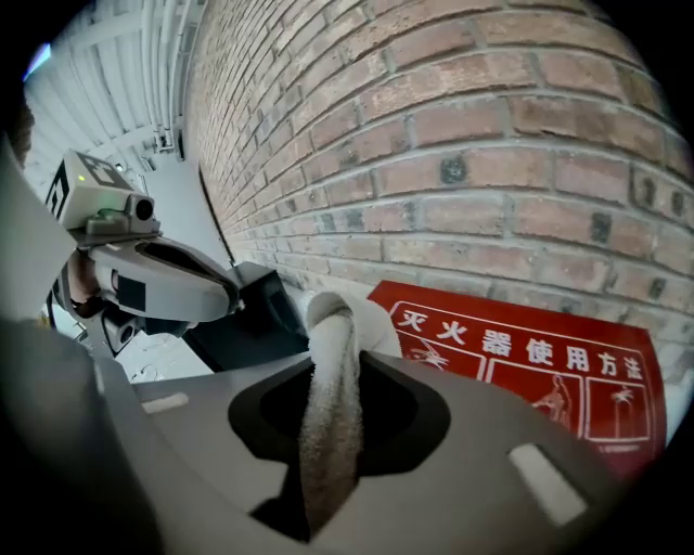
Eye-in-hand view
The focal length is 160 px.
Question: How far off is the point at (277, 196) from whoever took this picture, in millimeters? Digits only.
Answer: 456

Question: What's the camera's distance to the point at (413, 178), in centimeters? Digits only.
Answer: 20.4

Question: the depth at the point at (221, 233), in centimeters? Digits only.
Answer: 147.0

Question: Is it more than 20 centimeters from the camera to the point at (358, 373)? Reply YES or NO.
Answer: NO

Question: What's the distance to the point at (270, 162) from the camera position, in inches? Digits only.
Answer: 15.6

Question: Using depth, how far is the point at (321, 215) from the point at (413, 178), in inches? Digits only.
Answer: 8.8

